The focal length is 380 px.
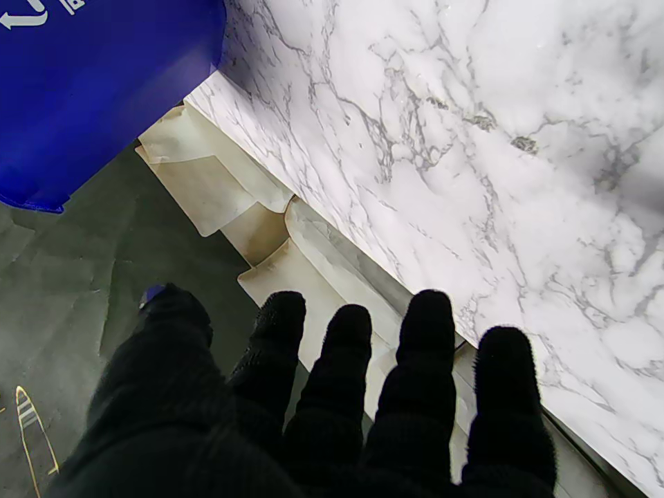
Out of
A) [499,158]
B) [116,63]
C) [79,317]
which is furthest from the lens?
[79,317]

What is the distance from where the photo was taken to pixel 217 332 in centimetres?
70.6

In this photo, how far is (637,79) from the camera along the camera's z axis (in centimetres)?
14.4

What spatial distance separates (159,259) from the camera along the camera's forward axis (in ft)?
2.517

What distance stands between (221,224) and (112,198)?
0.889 ft

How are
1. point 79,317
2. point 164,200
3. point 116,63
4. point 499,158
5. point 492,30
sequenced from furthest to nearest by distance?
1. point 164,200
2. point 79,317
3. point 116,63
4. point 499,158
5. point 492,30

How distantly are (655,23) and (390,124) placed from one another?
15.7 centimetres

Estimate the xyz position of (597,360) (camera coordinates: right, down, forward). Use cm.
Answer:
(18.4, 7.7, 27.3)

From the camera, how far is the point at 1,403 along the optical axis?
25.37 inches

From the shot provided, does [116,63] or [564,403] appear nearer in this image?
[116,63]

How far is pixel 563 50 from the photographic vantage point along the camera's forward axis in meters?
0.156

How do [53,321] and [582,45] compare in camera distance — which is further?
[53,321]

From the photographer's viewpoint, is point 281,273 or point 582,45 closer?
point 582,45

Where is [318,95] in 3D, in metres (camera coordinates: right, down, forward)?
(-0.012, -0.128, 0.321)

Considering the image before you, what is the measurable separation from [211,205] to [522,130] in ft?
2.431

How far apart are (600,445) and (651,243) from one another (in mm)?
270

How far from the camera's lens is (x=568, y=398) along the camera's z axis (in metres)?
0.343

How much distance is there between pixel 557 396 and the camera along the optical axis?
35.7cm

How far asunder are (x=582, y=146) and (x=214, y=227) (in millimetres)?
734

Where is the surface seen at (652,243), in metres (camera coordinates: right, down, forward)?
(0.146, -0.002, 0.183)

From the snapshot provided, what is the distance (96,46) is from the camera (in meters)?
0.285

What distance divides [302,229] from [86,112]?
520 mm

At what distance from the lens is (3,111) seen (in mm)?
260
